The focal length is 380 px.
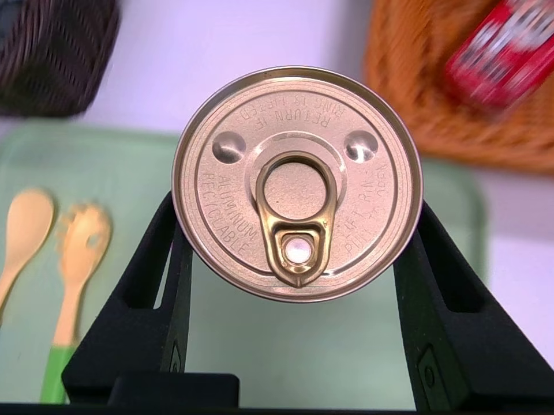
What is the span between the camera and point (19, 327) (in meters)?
0.26

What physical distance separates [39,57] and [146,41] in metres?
0.14

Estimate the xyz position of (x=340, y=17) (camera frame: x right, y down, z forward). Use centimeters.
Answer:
(5.9, -17.8, 35.7)

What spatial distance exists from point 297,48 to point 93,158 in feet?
0.68

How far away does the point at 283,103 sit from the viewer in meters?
0.12

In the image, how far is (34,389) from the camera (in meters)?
0.24

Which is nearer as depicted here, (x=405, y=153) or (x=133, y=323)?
(x=133, y=323)

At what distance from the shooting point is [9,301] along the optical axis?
0.27 metres

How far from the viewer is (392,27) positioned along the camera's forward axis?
9.87 inches

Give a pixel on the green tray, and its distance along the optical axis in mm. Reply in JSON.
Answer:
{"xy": [252, 358], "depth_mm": 237}

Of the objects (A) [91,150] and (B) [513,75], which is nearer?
(B) [513,75]

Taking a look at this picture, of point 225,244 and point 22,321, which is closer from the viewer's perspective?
point 225,244

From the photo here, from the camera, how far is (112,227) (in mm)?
280

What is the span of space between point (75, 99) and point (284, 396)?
28.9 cm

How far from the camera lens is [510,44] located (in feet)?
0.77

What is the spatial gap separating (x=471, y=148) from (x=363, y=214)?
0.454ft

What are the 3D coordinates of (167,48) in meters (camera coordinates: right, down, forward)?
(-0.108, -0.156, 0.365)

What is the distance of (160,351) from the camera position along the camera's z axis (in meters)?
0.08
